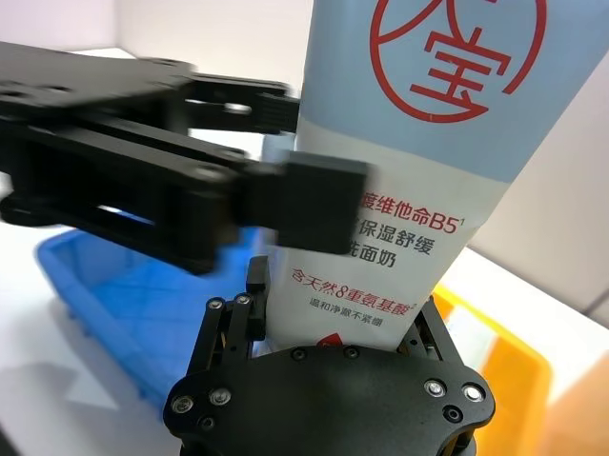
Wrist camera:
<question>Would you say pixel <468, 127> sits under 6.3 in away from the camera? Answer yes or no.</question>
<answer>yes</answer>
<question>is pixel <235, 188> behind pixel <574, 182> depth-wise
Answer yes or no.</question>
<answer>no</answer>
<question>how far away is pixel <578, 261> from pixel <468, 127>
Report lengths in inches. Just the number.</question>
<answer>19.0</answer>
<question>Pixel <384, 338> is how far from pixel <235, 188>, in inches? Just the number.</question>
<answer>2.7</answer>
<question>Who is nearer to the camera, pixel <384, 338> or pixel <270, 188>?</question>
<answer>pixel <270, 188></answer>
<question>Between pixel <578, 261> and pixel <470, 71>, which is at greater depth?</question>
<answer>pixel <578, 261></answer>
<question>Now find how far pixel <270, 188> is from pixel <574, 182>. Report lengths in inches. Just the number.</question>
<answer>17.9</answer>
